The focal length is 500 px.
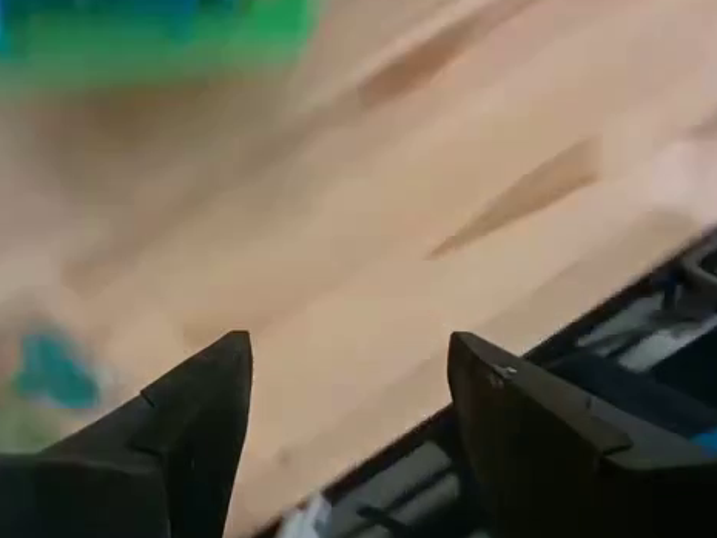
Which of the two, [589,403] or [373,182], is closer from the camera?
[589,403]

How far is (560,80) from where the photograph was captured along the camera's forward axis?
0.276 m

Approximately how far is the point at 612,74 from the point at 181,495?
12.29 inches

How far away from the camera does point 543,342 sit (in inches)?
14.63

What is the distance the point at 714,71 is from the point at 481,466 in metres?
0.339

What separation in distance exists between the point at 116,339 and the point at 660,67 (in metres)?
0.333

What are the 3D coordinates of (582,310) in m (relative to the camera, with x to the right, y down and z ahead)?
(0.162, 0.030, 0.380)

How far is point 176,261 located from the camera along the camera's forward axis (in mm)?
225

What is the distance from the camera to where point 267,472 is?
31.6cm

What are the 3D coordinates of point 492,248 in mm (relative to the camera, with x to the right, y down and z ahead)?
(80, -12, 311)

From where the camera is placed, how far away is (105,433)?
59 millimetres

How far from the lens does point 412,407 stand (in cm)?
34.9

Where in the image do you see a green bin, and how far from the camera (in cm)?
[76, 28], 13.0 cm

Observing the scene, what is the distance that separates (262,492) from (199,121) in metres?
0.242

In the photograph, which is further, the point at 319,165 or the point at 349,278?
the point at 349,278

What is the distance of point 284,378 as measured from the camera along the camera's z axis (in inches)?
11.26

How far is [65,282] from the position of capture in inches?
8.10

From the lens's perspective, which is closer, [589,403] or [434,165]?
[589,403]
